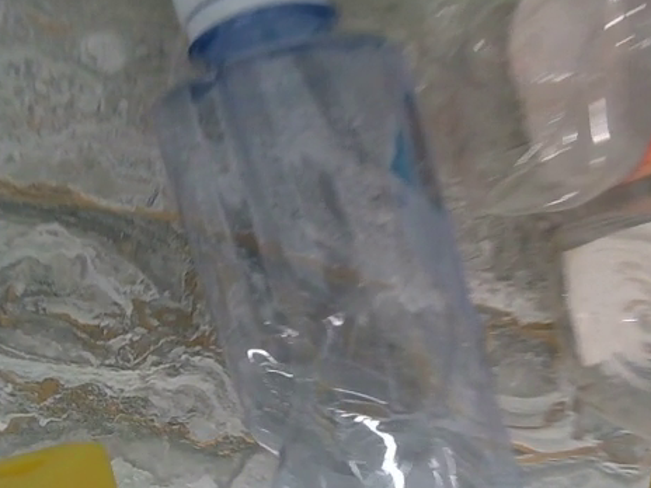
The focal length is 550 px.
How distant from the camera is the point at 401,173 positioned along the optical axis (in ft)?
0.380

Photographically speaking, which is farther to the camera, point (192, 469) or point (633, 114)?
point (192, 469)

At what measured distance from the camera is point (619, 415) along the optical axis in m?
0.160

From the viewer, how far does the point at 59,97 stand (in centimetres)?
14.0

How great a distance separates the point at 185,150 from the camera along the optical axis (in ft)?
0.368

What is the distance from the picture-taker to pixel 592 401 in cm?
17.0

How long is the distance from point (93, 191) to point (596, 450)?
6.66 inches

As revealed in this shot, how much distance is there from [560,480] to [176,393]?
0.400ft

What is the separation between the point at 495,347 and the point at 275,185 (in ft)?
0.302

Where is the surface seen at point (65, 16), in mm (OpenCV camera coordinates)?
(-63, -55, 140)

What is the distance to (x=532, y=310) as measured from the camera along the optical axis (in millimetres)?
165

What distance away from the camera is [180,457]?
144 mm

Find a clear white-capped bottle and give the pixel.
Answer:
(338, 352)

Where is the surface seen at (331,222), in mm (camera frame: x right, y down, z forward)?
(1, -4, 111)

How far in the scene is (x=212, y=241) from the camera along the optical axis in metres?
0.117

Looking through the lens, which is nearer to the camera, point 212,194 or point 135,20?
point 212,194

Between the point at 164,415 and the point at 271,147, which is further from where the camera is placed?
the point at 164,415

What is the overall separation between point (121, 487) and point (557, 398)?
12.9 centimetres
